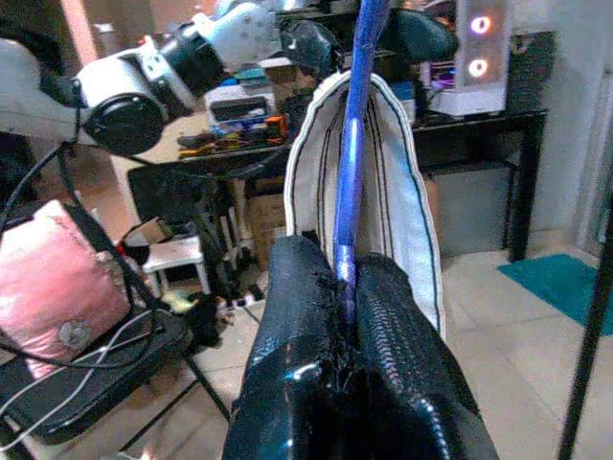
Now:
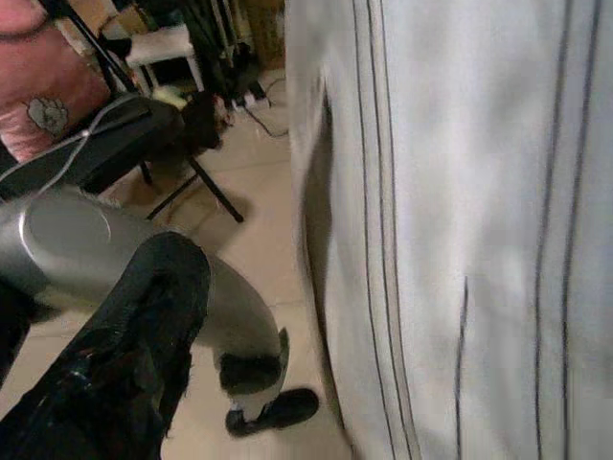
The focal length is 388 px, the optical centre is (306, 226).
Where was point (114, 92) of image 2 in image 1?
[133, 307]
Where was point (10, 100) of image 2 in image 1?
[46, 324]
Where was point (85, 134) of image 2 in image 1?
[103, 350]
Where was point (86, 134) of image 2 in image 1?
[104, 350]
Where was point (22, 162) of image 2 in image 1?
[38, 379]
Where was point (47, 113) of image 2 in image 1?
[74, 332]
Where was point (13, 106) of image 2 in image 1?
[48, 329]
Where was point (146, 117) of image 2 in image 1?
[160, 333]
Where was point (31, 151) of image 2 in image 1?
[49, 368]
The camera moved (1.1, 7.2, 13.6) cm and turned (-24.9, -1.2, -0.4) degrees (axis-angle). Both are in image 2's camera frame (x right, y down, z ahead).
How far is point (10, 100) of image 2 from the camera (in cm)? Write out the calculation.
Match in image 1: (46, 324)
Lens distortion: small
Corrected for the turn = (46, 324) rotated by (24.9, 1.2, 0.4) degrees = (61, 151)
Parallax in x = 61 − 10 = 51 px
Pixels from centre = 61 − 306 = -245 px
Depth = (focal length × move right − pixels from centre × move ahead) ÷ parallax = (388 × 1.1 − (-245) × 13.6) ÷ 51 = (426.8 − (-3332)) ÷ 51 = 3758.8 ÷ 51 = 73.7 cm
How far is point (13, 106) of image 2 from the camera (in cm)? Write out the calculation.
Match in image 1: (48, 329)
Lens distortion: small
Corrected for the turn = (48, 329) rotated by (24.9, 1.2, 0.4) degrees = (64, 155)
Parallax in x = 64 − 13 = 51 px
Pixels from centre = 64 − 306 = -242 px
Depth = (focal length × move right − pixels from centre × move ahead) ÷ parallax = (388 × 1.1 − (-242) × 13.6) ÷ 51 = (426.8 − (-3291.2)) ÷ 51 = 3718 ÷ 51 = 72.9 cm
